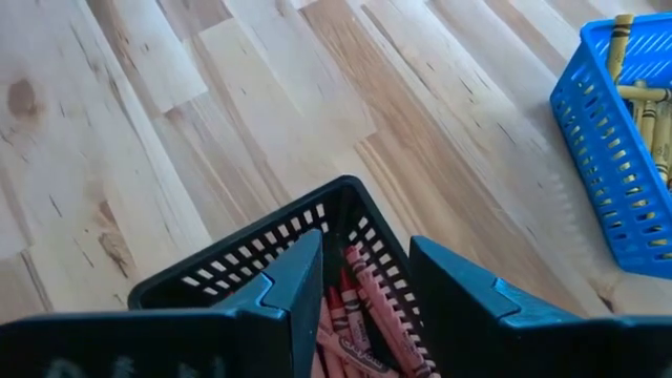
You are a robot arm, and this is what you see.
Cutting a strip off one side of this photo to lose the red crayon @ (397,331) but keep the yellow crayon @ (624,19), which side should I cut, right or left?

Left

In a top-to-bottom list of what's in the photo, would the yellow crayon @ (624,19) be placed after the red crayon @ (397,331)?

No

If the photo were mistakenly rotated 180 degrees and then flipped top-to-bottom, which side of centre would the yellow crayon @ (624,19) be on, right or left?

Left

